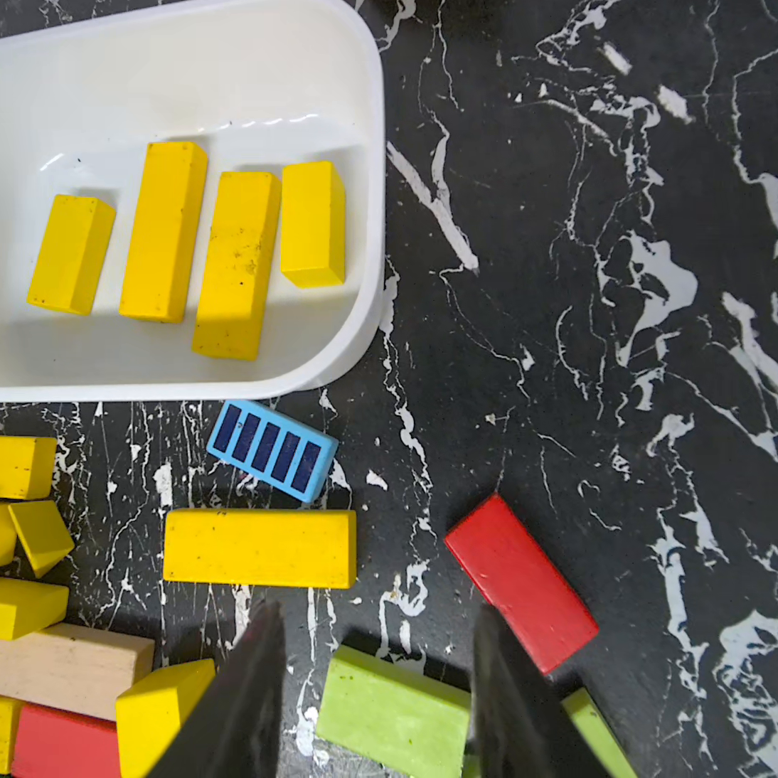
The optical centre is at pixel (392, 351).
<question>Report the vector from the camera to the yellow bar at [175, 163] as three numbers in metres, with axes x right, y down, z forward.</question>
<answer>(-0.109, -0.096, 0.255)</answer>
